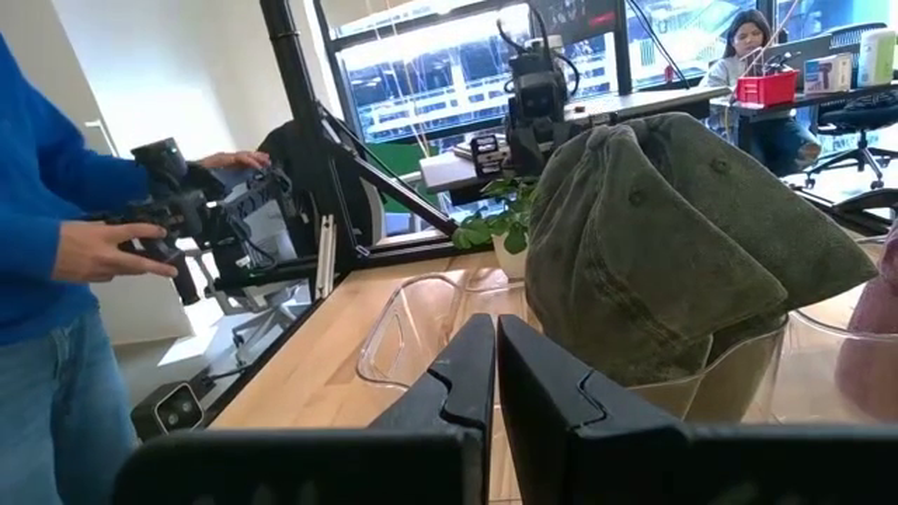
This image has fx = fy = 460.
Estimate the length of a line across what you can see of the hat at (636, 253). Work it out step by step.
Real size: about 14.5 cm
Endpoints: (533, 309), (778, 178)
Apparent size = sqrt((778 - 533)^2 + (309 - 178)^2) = 278 px
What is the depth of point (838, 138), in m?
3.349
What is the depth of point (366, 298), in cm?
70.7
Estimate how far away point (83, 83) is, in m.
2.596
